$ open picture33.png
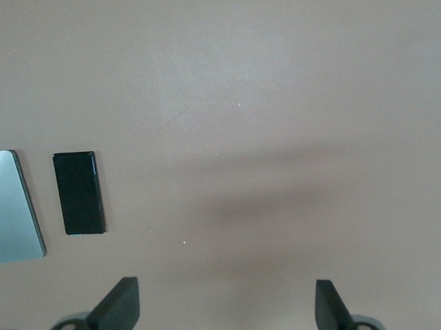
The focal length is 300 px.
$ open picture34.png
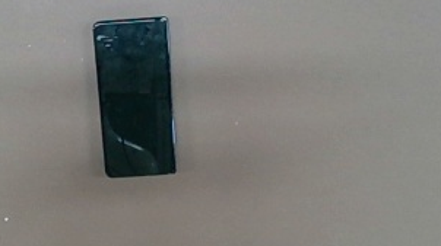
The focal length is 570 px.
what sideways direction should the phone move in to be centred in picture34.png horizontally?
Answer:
right
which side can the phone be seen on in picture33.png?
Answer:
left
